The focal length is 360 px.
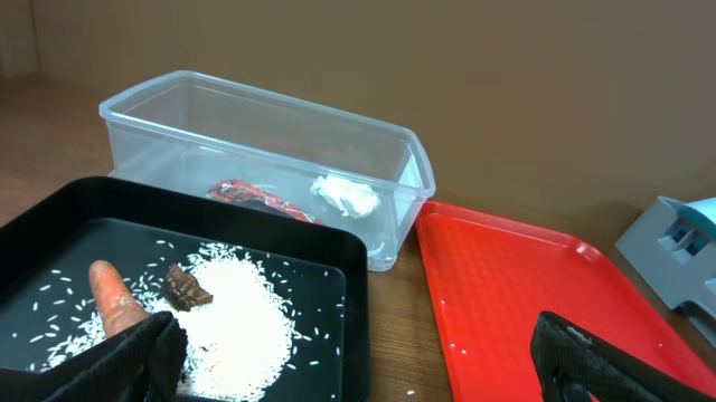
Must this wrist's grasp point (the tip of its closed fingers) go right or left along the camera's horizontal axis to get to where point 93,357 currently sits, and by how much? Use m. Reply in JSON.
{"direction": "left", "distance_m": 0.049}

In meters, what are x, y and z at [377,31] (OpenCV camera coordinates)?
(0.027, -0.243, 0.514)

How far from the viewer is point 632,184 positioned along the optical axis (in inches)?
24.00

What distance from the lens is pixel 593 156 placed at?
589mm

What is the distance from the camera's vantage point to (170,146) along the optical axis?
0.320 metres

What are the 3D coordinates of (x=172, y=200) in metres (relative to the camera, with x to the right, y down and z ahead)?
(-0.176, -0.002, 0.343)

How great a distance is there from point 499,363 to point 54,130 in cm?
57.3

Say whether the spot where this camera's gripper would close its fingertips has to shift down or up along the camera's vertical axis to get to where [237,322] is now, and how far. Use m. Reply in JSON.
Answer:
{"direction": "down", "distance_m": 0.060}

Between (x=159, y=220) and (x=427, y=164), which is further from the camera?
(x=427, y=164)

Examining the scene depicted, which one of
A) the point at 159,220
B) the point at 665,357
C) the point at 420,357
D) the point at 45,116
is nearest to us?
the point at 420,357

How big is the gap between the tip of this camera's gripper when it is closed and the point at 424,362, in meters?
0.237

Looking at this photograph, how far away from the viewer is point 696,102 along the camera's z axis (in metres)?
0.536

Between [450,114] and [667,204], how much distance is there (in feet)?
1.145

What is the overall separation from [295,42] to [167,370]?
0.521m

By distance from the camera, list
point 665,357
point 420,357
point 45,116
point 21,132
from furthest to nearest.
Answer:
point 45,116 > point 21,132 > point 665,357 > point 420,357

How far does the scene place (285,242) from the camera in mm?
361

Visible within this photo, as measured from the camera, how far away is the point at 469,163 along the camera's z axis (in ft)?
1.998

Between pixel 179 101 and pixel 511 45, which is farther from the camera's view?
pixel 511 45

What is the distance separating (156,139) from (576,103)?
22.33 inches

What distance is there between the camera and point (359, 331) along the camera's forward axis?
27.9 cm

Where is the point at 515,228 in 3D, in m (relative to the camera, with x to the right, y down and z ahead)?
(0.234, 0.039, 0.540)

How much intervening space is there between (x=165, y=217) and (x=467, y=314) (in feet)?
1.023

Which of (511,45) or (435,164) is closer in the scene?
(511,45)

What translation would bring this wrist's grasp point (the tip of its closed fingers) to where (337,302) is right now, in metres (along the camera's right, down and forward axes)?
(-0.018, 0.058, 0.238)

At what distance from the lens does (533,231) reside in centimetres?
54.3

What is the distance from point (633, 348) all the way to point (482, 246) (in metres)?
0.191

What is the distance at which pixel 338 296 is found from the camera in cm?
33.9
